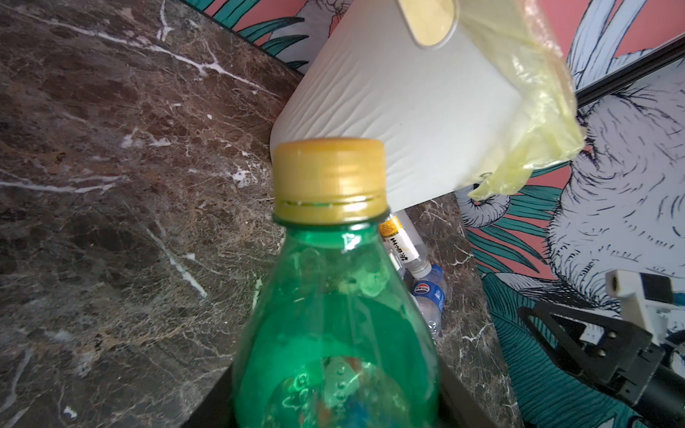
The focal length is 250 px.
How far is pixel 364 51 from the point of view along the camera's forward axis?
0.211 meters

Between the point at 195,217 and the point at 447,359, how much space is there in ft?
1.667

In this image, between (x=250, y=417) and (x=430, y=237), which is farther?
(x=430, y=237)

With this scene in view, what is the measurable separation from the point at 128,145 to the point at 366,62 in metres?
0.250

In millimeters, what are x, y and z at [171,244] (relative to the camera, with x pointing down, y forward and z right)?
(28, 247, -173)

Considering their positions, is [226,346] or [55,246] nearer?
[55,246]

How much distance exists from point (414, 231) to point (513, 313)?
500mm

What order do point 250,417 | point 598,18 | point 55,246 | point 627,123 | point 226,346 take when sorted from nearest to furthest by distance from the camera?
point 250,417 → point 55,246 → point 226,346 → point 598,18 → point 627,123

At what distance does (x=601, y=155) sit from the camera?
2.098 ft

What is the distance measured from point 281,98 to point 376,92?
26.0cm

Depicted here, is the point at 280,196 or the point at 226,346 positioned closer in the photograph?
the point at 280,196

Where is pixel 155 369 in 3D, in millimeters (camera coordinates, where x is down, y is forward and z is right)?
(124, 211, -160)

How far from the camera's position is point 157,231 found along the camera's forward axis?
0.794ft

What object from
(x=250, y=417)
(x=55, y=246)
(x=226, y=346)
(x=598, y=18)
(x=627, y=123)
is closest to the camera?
(x=250, y=417)

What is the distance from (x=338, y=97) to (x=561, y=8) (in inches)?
21.79

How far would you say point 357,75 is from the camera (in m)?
0.221

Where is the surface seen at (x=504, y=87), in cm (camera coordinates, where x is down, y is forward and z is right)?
(-8.1, 16.8, 11.0)

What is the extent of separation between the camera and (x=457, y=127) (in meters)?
0.200

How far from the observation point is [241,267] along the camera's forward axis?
287 millimetres

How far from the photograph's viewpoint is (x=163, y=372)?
21.4cm

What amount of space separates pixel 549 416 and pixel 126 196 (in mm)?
962

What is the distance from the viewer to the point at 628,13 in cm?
49.9

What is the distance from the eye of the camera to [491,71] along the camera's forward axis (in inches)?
6.49
